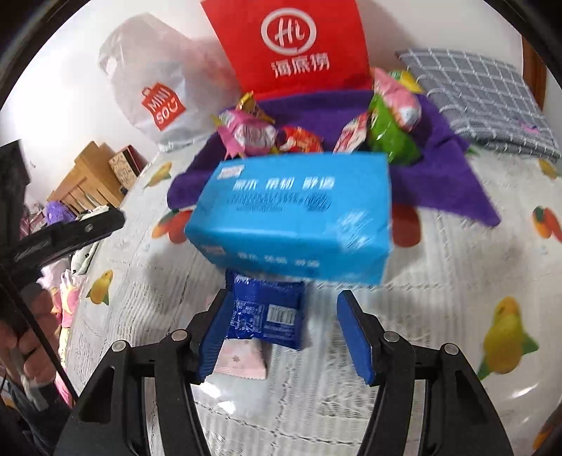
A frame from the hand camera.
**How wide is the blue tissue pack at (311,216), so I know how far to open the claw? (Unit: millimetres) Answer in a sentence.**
The physical width of the blue tissue pack at (311,216) comes out to 97 mm.

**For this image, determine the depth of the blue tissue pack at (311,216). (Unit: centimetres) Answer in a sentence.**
The blue tissue pack at (311,216) has a depth from the camera of 12.9 cm.

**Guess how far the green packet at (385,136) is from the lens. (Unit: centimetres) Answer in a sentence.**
The green packet at (385,136) is at a depth of 17.9 cm.

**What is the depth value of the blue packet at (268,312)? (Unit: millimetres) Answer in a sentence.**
Along the camera's viewing axis, the blue packet at (268,312) is 142 mm out.

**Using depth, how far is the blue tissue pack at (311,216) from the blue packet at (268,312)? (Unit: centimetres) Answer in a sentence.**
A string stretched from the blue tissue pack at (311,216) to the blue packet at (268,312) would measure 7.1 cm.

